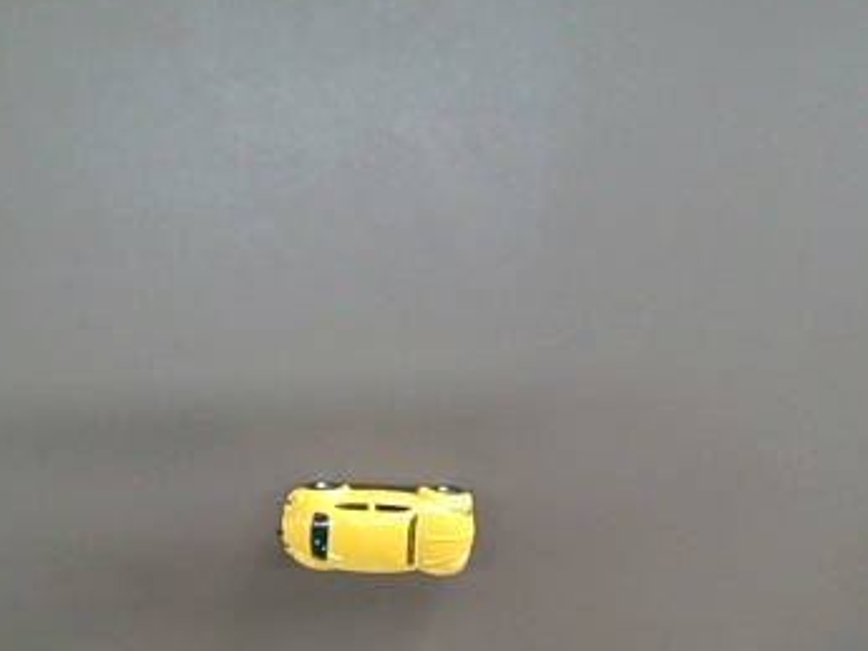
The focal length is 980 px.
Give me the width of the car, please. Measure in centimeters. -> It's about 4.7 centimeters across.
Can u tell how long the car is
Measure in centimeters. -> 10.5 centimeters end to end.
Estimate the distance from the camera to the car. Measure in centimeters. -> Around 51.8 centimeters.
